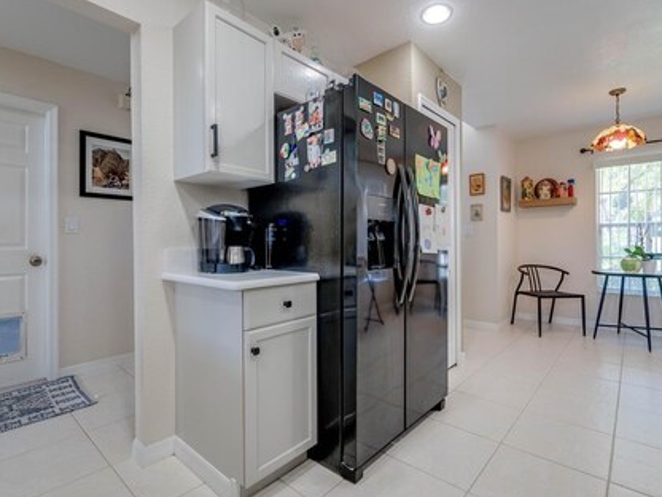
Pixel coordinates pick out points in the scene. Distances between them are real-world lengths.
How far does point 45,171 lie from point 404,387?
302 centimetres

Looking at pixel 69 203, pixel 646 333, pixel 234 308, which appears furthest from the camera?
pixel 646 333

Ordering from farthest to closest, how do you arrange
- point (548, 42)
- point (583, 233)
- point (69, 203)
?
point (583, 233) > point (69, 203) > point (548, 42)

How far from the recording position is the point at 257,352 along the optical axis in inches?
57.4

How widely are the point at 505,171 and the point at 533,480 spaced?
3805 mm

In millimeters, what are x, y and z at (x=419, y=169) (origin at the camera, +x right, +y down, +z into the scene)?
(511, -446, 1983)

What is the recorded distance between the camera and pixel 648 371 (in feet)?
8.98

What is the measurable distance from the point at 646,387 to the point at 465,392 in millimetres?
1323

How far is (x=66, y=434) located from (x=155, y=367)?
0.78 m

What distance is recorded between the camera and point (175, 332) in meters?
1.88

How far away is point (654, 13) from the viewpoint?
205 cm

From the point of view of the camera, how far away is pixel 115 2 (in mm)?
1710

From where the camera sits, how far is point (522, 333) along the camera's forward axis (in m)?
4.00

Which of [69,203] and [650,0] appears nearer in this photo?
[650,0]

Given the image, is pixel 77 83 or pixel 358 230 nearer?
pixel 358 230

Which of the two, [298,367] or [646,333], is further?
[646,333]

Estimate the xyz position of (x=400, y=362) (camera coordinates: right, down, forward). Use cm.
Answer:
(37, 60, 186)

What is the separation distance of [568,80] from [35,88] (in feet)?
14.1

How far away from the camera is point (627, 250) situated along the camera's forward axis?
370cm

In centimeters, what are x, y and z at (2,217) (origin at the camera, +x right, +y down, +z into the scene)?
(-232, -22, 270)

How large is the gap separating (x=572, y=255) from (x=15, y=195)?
18.4 feet

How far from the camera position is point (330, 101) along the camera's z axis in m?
1.60

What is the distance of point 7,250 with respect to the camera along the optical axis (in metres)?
2.72
